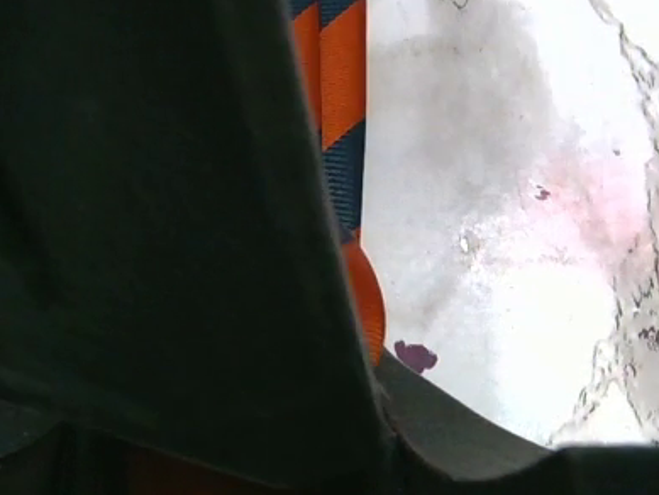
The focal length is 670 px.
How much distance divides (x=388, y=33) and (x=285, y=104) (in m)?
0.133

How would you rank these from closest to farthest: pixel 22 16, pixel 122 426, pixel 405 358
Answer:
1. pixel 22 16
2. pixel 122 426
3. pixel 405 358

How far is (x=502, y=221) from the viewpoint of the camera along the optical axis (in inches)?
6.33

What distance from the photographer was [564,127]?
0.166 m

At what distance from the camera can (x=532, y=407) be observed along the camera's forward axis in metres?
0.153

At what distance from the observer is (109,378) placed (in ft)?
0.194

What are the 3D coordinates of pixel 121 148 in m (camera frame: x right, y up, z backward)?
(-0.015, 0.007, -0.046)

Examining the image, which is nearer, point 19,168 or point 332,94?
point 19,168

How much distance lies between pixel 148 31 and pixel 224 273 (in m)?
0.020

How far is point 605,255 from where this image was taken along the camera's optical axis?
0.160 m

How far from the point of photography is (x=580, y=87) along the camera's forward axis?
16.8 centimetres

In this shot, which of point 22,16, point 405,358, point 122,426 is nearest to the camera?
point 22,16

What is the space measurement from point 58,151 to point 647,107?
0.517 feet

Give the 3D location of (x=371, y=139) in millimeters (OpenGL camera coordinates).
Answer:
(10, 26, -163)

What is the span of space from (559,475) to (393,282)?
0.122 meters

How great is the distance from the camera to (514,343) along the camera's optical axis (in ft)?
0.511

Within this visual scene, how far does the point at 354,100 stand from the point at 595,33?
0.209 feet

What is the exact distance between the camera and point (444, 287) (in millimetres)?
158

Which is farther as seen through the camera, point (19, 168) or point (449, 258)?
point (449, 258)

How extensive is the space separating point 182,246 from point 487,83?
5.21 inches

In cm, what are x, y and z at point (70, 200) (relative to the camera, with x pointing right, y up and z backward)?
(-1.9, 0.3, -4.8)

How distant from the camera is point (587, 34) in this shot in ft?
0.558
